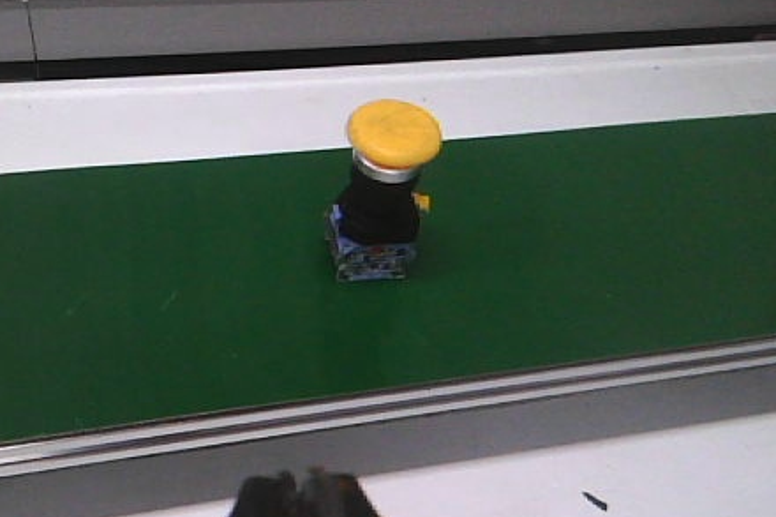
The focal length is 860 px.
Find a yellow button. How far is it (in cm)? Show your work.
Location: (395, 134)
Endpoints: (348, 134), (440, 134)
Span in the image = 440 - 348 = 92 px
Physical span ~ 3.6 cm
Distance from the camera = focal length * physical span / span in the image = 860 * 3.6 / 92 = 33.7 cm
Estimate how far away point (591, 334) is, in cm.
37.7
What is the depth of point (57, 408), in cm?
33.0
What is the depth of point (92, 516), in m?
0.378
